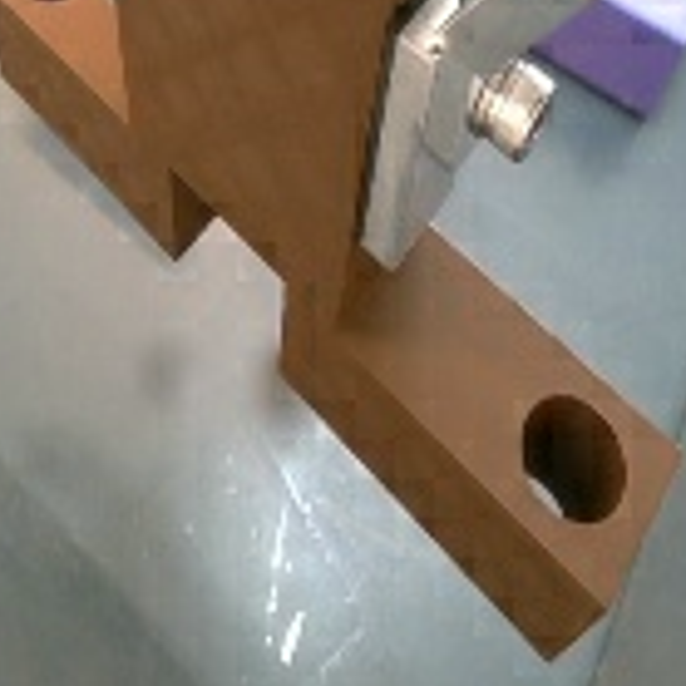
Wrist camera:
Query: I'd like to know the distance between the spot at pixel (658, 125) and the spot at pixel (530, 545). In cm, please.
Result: ~40.1 cm
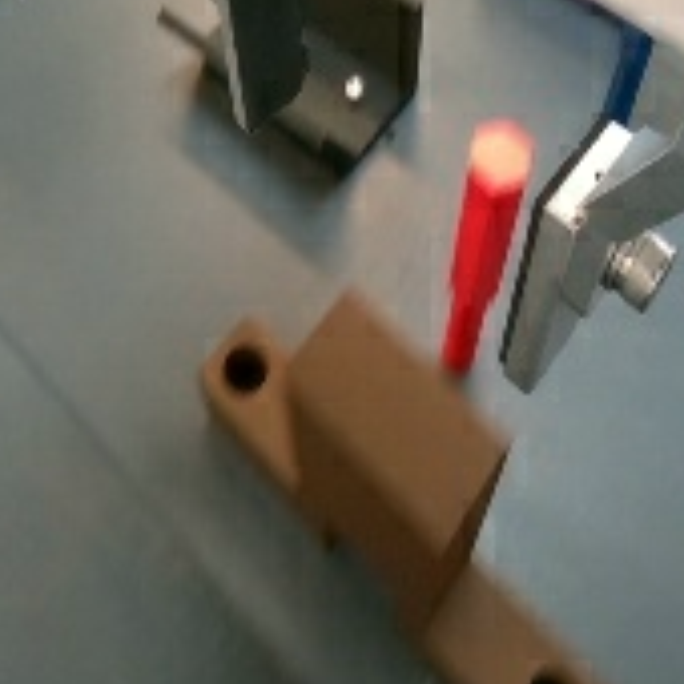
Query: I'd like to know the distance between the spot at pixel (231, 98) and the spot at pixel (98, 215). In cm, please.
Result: ~9.3 cm
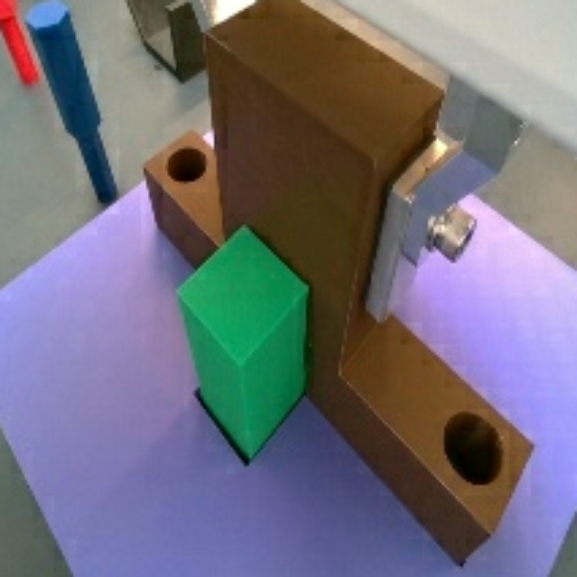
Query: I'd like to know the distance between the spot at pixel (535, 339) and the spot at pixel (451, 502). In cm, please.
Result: ~8.8 cm
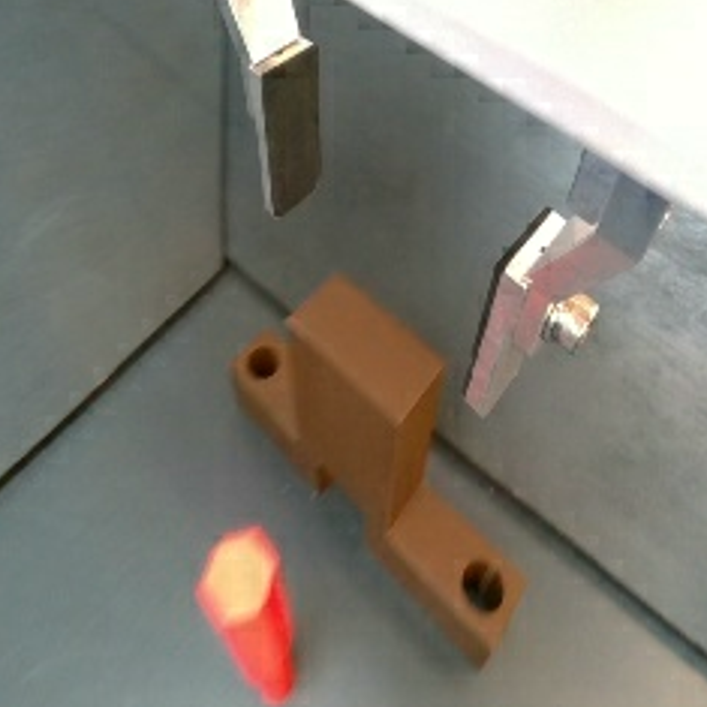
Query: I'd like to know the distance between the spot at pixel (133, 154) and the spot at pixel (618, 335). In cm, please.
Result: ~30.5 cm
